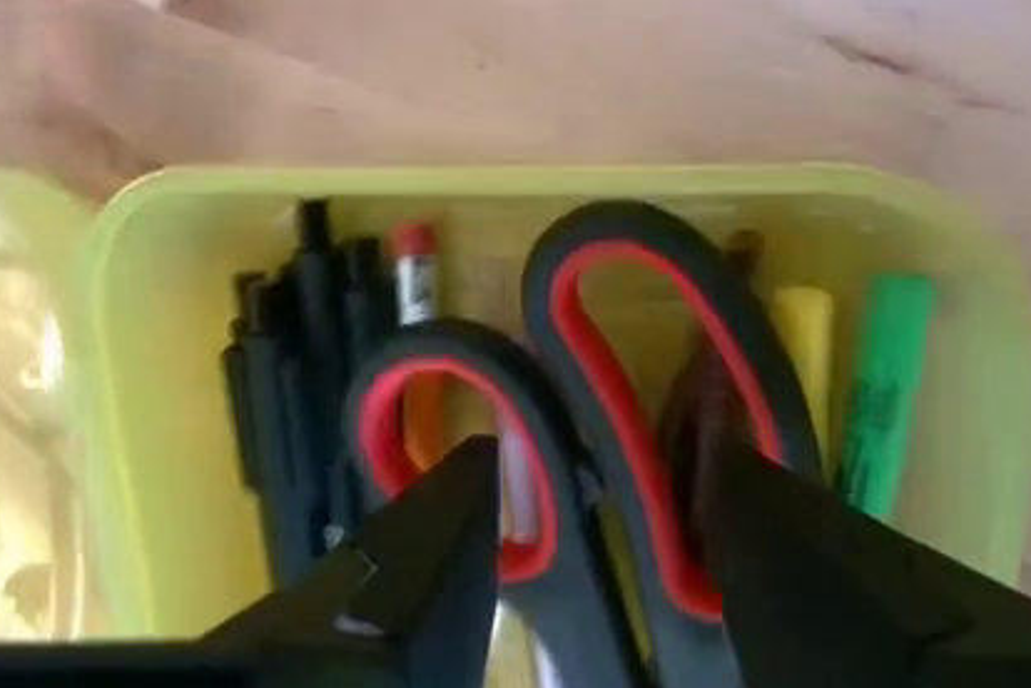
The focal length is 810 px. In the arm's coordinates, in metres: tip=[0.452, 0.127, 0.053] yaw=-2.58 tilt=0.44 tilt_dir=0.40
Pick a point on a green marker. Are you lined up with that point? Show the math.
Green marker: pixel (882, 375)
Going straight down, the gripper lands at: (636, 434)
Offset right in the image ≈ 0.033 m
Offset up in the image ≈ 0.008 m
Image right, in the arm's axes = (cos(yaw), sin(yaw)) = (cos(-2.58), sin(-2.58)) = (-0.846, -0.533)
Image up, in the arm's axes = (-sin(yaw), cos(yaw)) = (0.533, -0.846)
Move = offset right × image right + offset up × image up = 0.033 × (-0.846, -0.533) + 0.008 × (0.533, -0.846) = (-0.024, -0.024) m
Goal = tip + move = (0.452, 0.127) + (-0.024, -0.024) = (0.428, 0.103) m
Distance to move = √((-0.024)² + (-0.024)²) = 0.034 m
Lined up (within 0.02 m)? 0.034 ≥ 0.02, so no
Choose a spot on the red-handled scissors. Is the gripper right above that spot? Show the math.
Red-handled scissors: pixel (586, 362)
Going straight down, the gripper lands at: (636, 434)
Offset right in the image ≈ -0.008 m
Offset up in the image ≈ 0.010 m
Image right, in the arm's axes = (cos(yaw), sin(yaw)) = (cos(-2.58), sin(-2.58)) = (-0.846, -0.533)
Image up, in the arm's axes = (-sin(yaw), cos(yaw)) = (0.533, -0.846)
Move = offset right × image right + offset up × image up = -0.008 × (-0.846, -0.533) + 0.010 × (0.533, -0.846) = (0.012, -0.004) m
Goal = tip + move = (0.452, 0.127) + (0.012, -0.004) = (0.464, 0.123) m
Distance to move = √(0.012² + (-0.004)²) = 0.013 m
Lined up (within 0.02 m)? 0.013 < 0.02, so yes
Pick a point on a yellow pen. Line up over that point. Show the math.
Yellow pen: pixel (803, 350)
Going straight down, the gripper lands at: (636, 434)
Offset right in the image ≈ 0.022 m
Offset up in the image ≈ 0.012 m
Image right, in the arm's axes = (cos(yaw), sin(yaw)) = (cos(-2.58), sin(-2.58)) = (-0.846, -0.533)
Image up, in the arm's axes = (-sin(yaw), cos(yaw)) = (0.533, -0.846)
Move = offset right × image right + offset up × image up = 0.022 × (-0.846, -0.533) + 0.012 × (0.533, -0.846) = (-0.012, -0.022) m
Goal = tip + move = (0.452, 0.127) + (-0.012, -0.022) = (0.440, 0.105) m
Distance to move = √((-0.012)² + (-0.022)²) = 0.025 m
Lined up already (within 0.02 m)? 0.025 ≥ 0.02, so no
